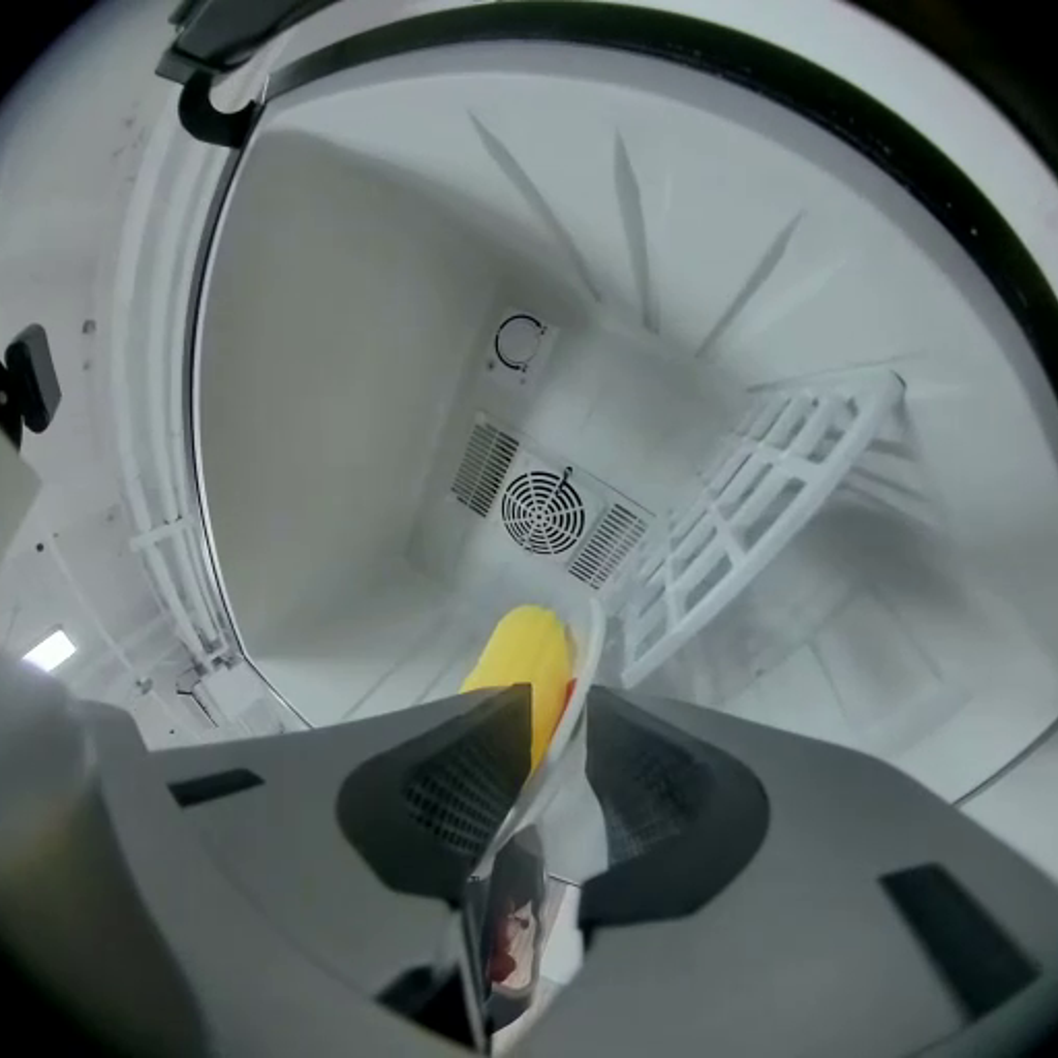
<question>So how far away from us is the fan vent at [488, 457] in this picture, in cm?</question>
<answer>Approx. 28.3cm</answer>
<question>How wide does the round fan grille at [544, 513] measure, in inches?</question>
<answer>Approx. 3.0in</answer>
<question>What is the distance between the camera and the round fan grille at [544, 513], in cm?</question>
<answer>Approx. 28.3cm</answer>
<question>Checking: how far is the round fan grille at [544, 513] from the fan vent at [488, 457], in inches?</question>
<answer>Approx. 2.9in</answer>
